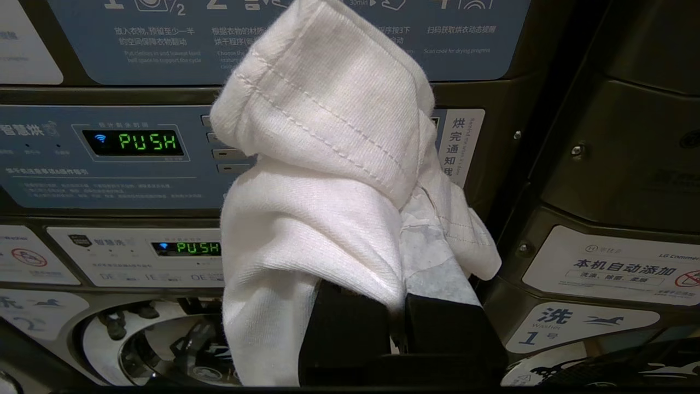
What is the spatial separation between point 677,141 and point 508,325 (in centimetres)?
31.3

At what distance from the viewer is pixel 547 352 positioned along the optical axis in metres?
0.520

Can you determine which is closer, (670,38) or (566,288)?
(670,38)

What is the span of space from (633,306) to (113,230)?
57.5cm

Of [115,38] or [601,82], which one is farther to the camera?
[601,82]

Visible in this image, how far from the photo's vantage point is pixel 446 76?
243mm

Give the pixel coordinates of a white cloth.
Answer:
(328, 164)

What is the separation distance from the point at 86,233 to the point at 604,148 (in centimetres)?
47.5

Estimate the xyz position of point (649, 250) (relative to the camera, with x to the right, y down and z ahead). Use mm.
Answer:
(296, 54, 344)

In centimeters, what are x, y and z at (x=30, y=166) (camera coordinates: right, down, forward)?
(-25.6, -2.3, 28.5)

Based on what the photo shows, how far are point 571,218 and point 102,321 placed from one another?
610 mm

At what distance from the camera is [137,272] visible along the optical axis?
39.0 cm

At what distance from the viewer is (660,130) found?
263 mm

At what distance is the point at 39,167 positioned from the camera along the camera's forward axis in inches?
11.20

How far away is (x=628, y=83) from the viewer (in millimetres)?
253

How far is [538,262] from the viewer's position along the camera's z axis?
39.2 centimetres

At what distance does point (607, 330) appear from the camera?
17.92 inches

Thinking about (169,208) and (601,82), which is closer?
(601,82)
